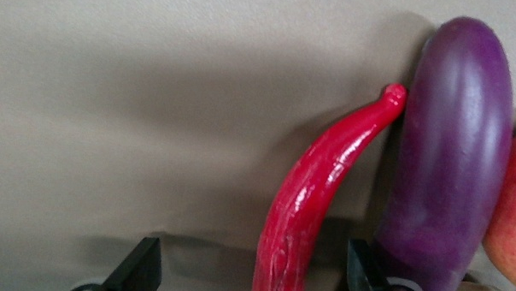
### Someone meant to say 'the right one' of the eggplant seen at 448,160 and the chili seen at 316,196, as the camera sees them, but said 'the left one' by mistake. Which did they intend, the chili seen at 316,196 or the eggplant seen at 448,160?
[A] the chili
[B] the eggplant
B

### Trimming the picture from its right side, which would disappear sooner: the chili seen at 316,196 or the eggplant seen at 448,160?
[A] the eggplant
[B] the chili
A

